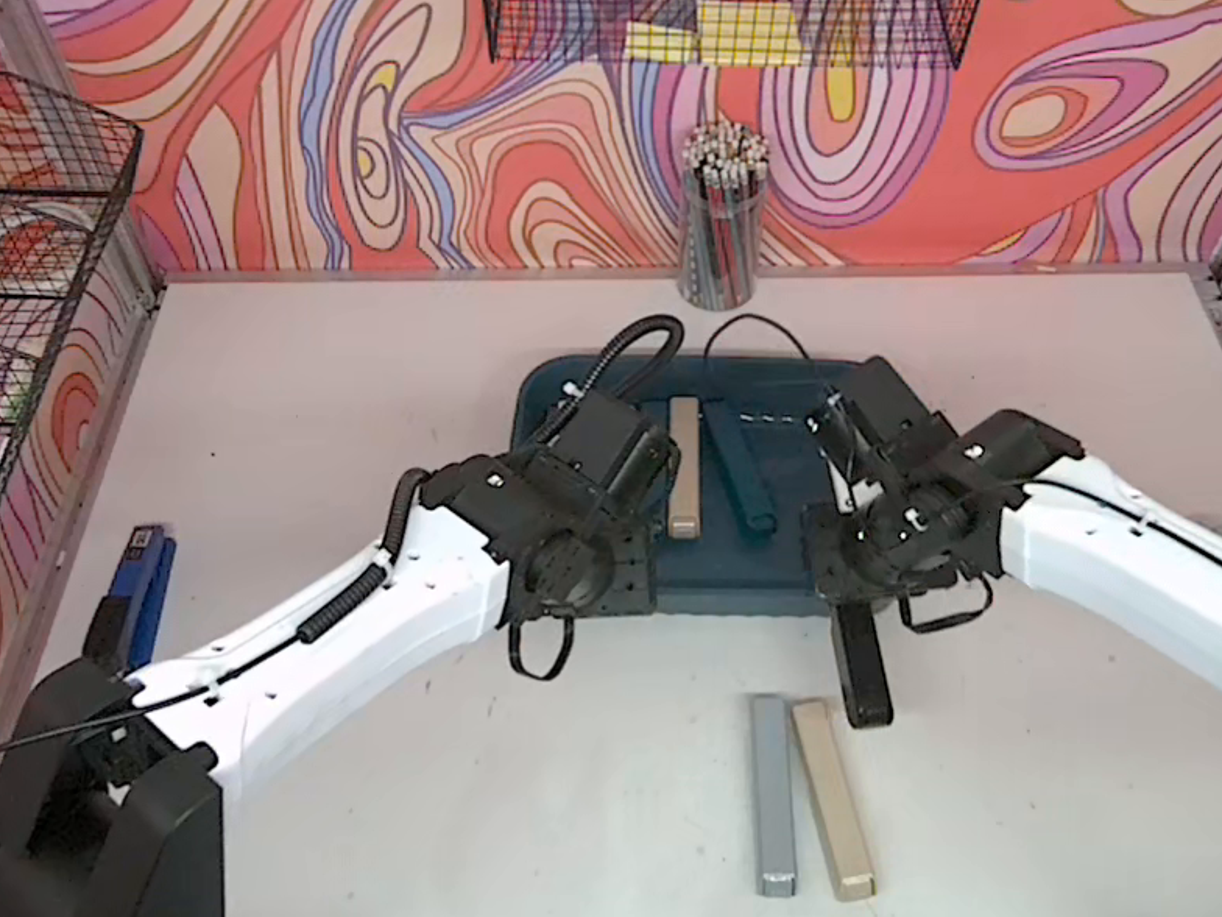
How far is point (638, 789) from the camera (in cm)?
87.5
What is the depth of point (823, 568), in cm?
76.1
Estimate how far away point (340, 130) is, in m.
1.132
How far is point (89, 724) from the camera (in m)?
0.441
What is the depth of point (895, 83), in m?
1.098
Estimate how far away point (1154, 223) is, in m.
1.234
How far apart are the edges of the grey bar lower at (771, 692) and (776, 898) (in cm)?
14.5
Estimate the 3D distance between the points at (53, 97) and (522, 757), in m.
0.611
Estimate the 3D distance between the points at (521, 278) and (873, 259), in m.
0.389
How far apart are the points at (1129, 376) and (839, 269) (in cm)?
31.7
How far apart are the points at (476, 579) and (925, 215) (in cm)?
80.8
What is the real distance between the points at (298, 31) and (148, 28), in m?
0.133
